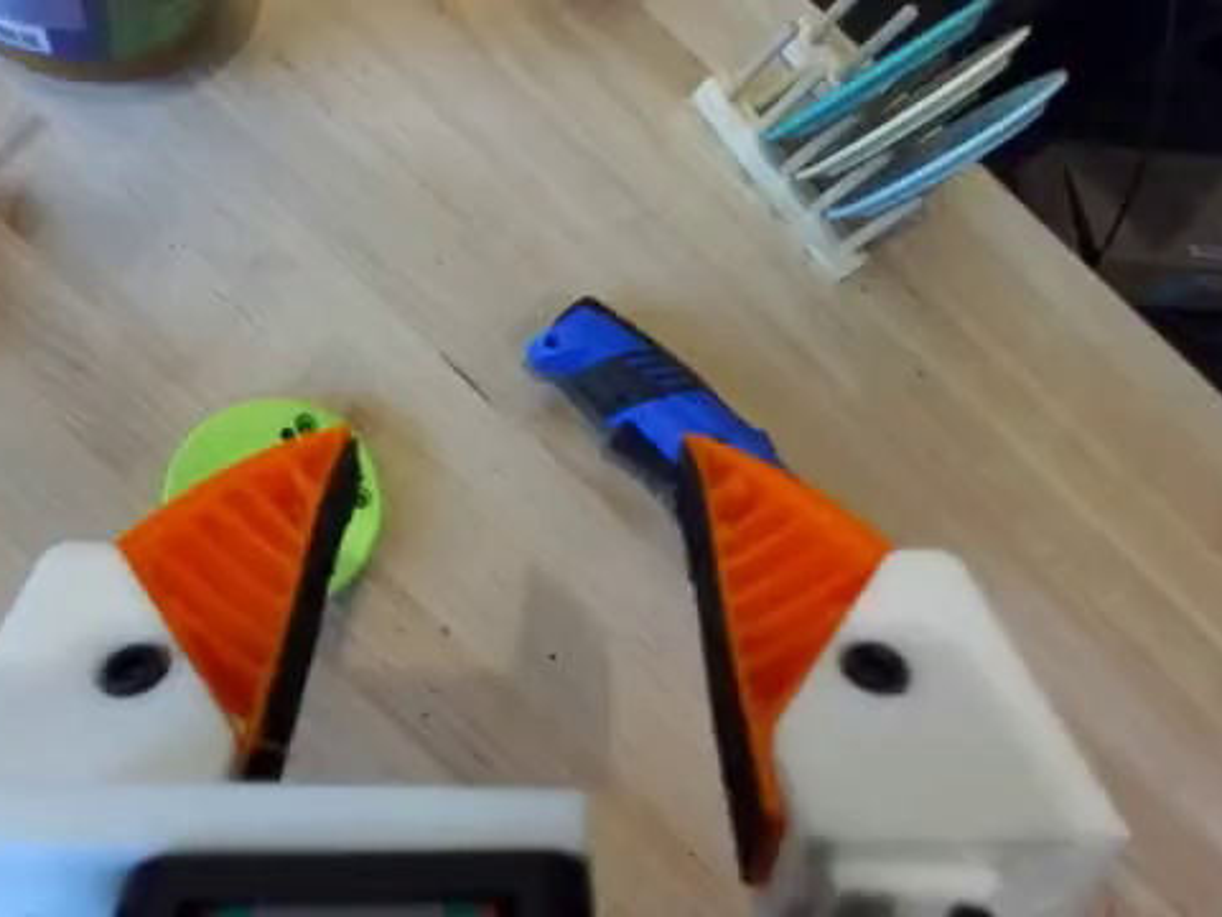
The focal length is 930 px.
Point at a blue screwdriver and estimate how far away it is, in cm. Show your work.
Location: (640, 396)
Edges: (615, 450), (687, 367)
Span in the image = √((687 - 615)² + (450 - 367)²) = 110 px
Actual span ≈ 4.9 cm
Distance = focal length · actual span / span in the image = 930 · 4.9 / 110 = 41.4 cm
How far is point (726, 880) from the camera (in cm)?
40.8
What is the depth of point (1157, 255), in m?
1.637
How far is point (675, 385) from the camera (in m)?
0.414
